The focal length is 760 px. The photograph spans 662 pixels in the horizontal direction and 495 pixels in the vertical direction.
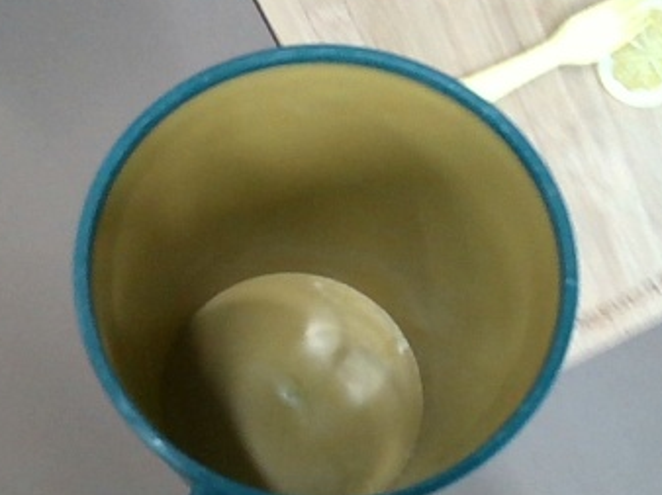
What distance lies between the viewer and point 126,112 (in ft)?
1.51

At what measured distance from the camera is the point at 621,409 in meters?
0.55

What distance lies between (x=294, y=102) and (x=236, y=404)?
0.239ft

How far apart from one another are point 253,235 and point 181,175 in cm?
3.6

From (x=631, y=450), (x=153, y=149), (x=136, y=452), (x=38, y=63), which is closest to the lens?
(x=153, y=149)

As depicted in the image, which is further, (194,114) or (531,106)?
(531,106)

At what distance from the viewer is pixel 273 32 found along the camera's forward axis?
447mm

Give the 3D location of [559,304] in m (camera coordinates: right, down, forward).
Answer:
(0.034, 0.009, 0.116)

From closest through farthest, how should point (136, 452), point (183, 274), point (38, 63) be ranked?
point (183, 274), point (38, 63), point (136, 452)

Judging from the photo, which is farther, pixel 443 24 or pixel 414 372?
pixel 443 24

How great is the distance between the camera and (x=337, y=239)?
0.17 m

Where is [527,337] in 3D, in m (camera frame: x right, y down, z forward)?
(0.032, 0.015, 0.125)

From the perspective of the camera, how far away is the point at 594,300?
1.702 feet

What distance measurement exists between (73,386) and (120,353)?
16.09 inches

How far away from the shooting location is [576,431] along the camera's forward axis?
55.4 cm

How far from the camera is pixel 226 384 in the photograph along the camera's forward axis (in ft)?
0.56

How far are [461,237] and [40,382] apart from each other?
17.07 inches

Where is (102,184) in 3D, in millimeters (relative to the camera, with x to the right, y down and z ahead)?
(-34, -9, 111)

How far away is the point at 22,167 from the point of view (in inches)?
18.17

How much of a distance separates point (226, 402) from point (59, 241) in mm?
345

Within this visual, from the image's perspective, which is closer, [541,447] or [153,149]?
[153,149]

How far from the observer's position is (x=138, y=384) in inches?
5.68

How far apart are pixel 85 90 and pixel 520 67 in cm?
25.6
